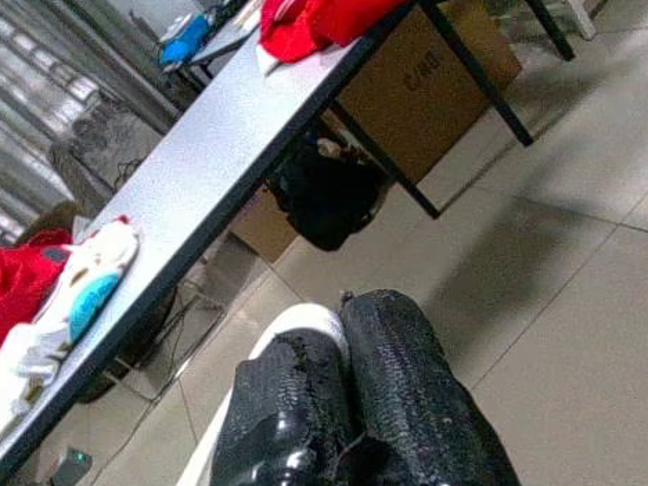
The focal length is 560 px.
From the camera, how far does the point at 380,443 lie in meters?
0.063

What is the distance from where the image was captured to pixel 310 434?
0.202 ft

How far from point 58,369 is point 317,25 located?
1.599 ft

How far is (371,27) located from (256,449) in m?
0.592

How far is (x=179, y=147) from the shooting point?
0.985m

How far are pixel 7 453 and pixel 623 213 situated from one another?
1101mm

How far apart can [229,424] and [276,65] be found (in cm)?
77.6

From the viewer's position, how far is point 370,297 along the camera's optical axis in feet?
0.298

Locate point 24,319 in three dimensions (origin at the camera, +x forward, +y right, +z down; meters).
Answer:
(0.707, -0.394, 0.100)

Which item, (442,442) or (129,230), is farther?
(129,230)

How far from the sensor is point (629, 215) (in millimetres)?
1096

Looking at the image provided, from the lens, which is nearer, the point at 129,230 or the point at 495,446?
the point at 495,446

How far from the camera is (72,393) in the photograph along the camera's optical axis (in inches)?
23.08

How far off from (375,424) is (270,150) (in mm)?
542

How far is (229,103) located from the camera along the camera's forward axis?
89.3 cm

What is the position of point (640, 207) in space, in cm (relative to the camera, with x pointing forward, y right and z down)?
(109.0, 59.9, -6.7)

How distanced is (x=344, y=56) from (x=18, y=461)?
0.570 metres

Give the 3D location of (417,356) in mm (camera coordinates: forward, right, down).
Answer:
(74, 12, 15)

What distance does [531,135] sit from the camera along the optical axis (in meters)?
1.442

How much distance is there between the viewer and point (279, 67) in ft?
2.569
